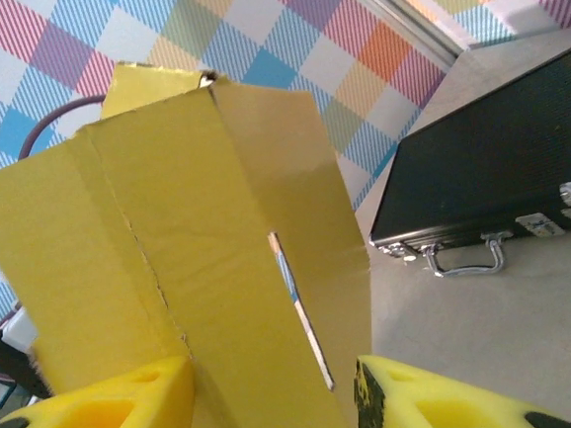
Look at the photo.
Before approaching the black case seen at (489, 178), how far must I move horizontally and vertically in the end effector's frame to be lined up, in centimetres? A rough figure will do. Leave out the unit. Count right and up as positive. [25, -7]
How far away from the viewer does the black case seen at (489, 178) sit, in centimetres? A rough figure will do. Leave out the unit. 43
